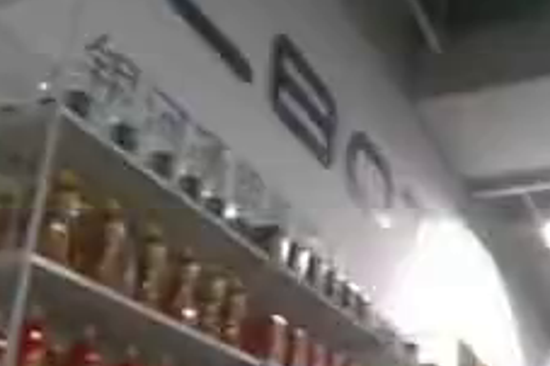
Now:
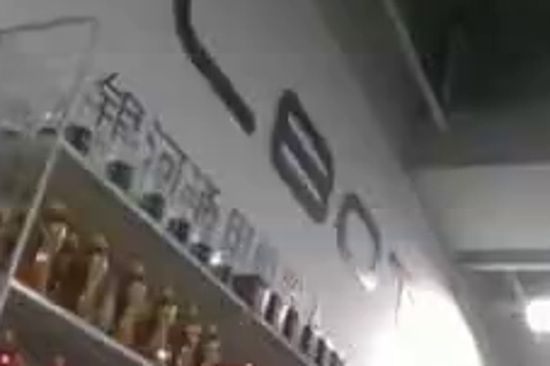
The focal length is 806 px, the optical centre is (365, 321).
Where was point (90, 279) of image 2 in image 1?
[109, 247]
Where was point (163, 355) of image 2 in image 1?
[191, 314]
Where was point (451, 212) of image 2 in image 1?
[460, 140]
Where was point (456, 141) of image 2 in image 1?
[457, 67]
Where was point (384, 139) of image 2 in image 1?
[382, 73]
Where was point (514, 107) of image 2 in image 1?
[512, 23]
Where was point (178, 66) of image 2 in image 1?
[166, 20]
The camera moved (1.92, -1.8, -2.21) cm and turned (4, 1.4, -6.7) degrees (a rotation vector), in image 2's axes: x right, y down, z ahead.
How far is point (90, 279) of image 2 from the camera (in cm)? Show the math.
Same point in image 1: (109, 247)
Lens distortion: small
Corrected for the turn = (109, 247) rotated by (-4, -1.4, 6.7) degrees = (96, 272)
Disparity in y = 272 - 279 = -7 px, too small to triangulate
Depth ≈ 188.9 cm
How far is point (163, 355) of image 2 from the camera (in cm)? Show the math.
Same point in image 1: (191, 314)
Lens distortion: small
Corrected for the turn = (191, 314) rotated by (-4, -1.4, 6.7) degrees = (169, 349)
Disparity in x = 169 - 163 = 6 px, too small to triangulate
Depth ≈ 215.3 cm
